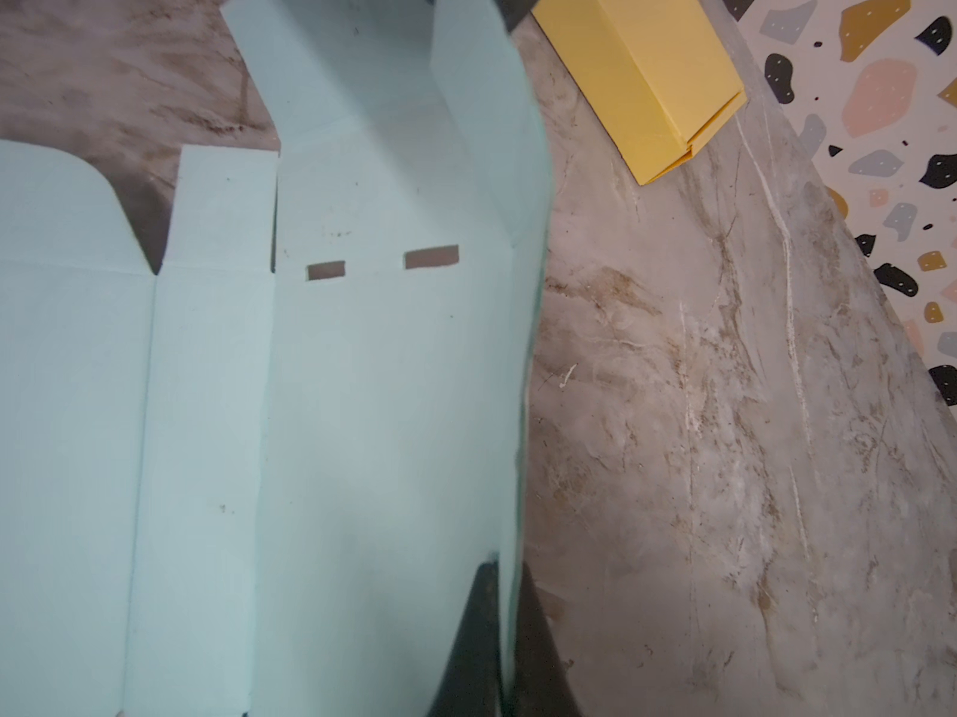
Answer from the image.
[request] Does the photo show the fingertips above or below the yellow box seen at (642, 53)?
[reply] Below
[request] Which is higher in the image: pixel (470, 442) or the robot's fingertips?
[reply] Pixel (470, 442)
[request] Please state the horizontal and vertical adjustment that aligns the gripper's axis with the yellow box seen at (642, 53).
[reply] Right 9.2 centimeters and up 13.2 centimeters
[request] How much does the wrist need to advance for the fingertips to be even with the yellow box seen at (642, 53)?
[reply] 24.7 centimeters
